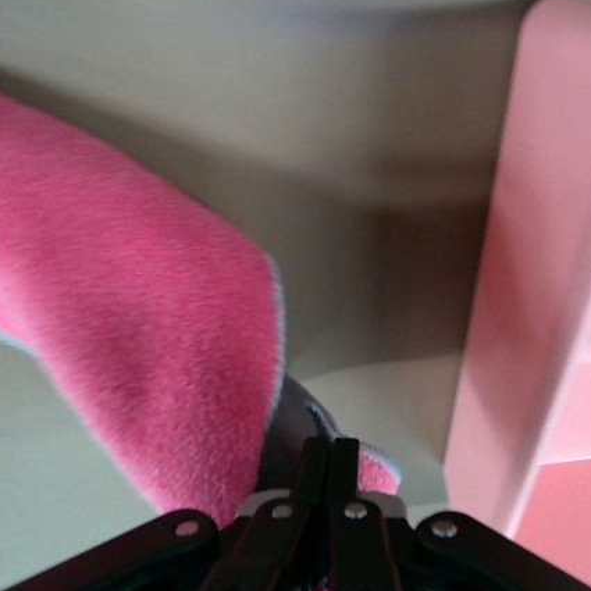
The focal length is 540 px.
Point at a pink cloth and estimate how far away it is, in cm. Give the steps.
Location: (142, 303)
Edge pixels: (27, 346), (172, 188)
Size in the image = √((172 − 27)² + (346 − 188)²) = 214 px
Actual size ≈ 7.3 cm
Distance from the camera = focal length × actual size / size in the image = 540 × 7.3 / 214 = 18.4 cm
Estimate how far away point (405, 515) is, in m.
0.125
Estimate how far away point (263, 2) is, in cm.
18.1
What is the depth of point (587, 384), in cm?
33.2
